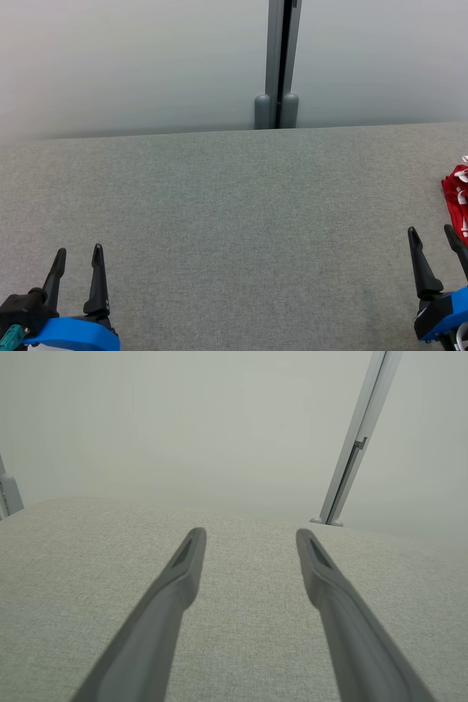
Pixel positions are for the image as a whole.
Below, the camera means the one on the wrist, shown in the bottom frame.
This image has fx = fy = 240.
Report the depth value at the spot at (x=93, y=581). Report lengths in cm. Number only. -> 26.7
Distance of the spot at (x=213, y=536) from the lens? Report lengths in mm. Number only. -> 364
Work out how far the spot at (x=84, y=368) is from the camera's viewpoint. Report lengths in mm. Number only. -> 601
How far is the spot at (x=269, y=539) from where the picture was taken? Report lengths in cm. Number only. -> 37.0
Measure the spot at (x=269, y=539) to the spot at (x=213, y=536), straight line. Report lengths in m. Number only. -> 0.085
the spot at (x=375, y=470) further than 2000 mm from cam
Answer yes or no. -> No
